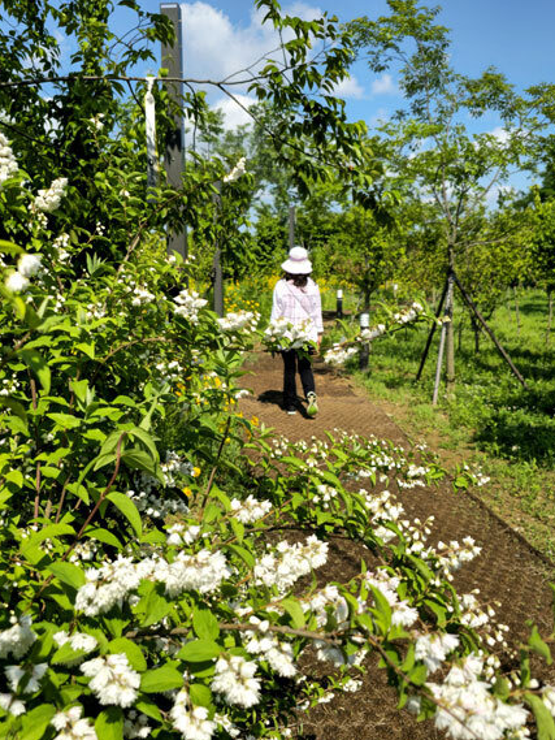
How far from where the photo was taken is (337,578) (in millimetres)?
4001

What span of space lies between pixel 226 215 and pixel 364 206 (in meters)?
0.93

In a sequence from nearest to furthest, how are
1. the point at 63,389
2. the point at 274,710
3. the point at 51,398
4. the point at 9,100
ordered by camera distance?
the point at 51,398 → the point at 63,389 → the point at 274,710 → the point at 9,100

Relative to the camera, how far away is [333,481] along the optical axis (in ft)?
5.38

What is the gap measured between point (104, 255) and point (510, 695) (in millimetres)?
3043

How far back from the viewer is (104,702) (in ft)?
3.05

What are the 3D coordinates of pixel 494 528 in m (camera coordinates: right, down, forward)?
(2.10, 1.51, 4.98)

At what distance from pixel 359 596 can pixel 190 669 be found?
17.0 inches

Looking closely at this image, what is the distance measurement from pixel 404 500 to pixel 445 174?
528 cm

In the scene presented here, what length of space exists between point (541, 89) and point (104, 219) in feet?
23.8

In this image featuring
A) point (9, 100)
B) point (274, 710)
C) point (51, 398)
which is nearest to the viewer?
point (51, 398)

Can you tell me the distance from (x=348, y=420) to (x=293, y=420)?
955mm

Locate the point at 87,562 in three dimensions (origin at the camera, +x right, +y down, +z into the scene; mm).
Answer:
(-611, 615, 1731)

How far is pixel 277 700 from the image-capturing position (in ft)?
7.09

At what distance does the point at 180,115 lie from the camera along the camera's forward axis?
301 centimetres

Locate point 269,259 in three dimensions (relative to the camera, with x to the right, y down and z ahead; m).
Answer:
(-0.30, -4.39, 19.86)

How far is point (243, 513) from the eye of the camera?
162 cm

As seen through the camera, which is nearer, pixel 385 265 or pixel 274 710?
pixel 274 710

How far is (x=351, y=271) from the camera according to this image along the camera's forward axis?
1284 cm

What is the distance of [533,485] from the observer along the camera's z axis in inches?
228

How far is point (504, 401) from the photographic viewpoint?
873 cm

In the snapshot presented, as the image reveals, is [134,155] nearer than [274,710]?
No

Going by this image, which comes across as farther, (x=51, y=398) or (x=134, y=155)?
(x=134, y=155)
